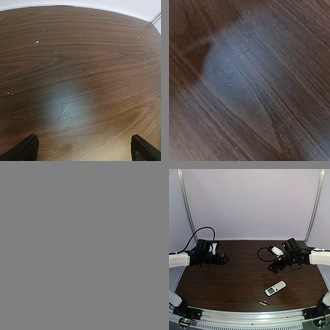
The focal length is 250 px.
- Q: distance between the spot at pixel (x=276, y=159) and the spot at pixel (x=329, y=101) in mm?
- ~73 millimeters
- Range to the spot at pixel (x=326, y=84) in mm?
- That's 233 millimeters.
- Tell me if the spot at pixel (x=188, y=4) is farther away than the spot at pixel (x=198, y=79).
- yes
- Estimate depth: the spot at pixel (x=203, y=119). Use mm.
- 252 millimeters, roughly.
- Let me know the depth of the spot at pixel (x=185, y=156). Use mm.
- The camera is 242 millimeters from the spot at pixel (x=185, y=156).
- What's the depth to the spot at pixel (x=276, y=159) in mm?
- Approximately 219 millimeters.
